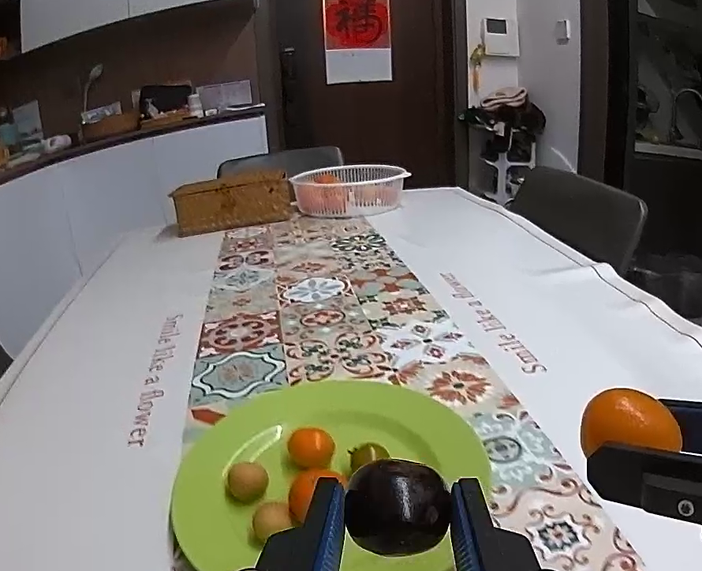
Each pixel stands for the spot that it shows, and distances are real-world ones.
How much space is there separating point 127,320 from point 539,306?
1.812ft

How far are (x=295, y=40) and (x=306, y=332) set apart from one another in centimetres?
207.7

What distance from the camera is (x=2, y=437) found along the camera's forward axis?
0.401 m

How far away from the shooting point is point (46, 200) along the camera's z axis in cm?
156.7

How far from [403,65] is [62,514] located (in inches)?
95.87

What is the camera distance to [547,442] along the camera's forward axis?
33.8 cm

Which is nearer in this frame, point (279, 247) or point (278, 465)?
point (278, 465)

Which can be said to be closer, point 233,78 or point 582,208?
point 582,208

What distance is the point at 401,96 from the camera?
2.362 metres

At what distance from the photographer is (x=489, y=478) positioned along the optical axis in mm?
284

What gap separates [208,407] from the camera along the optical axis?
1.396 feet

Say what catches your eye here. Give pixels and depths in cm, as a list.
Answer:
- woven box (232, 202): 101.0 cm
- green plate (402, 404): 37.4 cm
- dark purple plum (397, 507): 10.5 cm

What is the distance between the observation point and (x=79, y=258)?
1.839 m

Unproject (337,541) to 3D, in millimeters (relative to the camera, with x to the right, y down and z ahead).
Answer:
(-4, 59, 102)

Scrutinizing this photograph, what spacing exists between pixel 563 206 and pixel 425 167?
174.3 cm

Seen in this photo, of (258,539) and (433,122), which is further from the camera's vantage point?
(433,122)

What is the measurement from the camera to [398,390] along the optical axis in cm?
38.8

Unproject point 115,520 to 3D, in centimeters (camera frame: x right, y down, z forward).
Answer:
(-17.9, 16.4, 29.7)
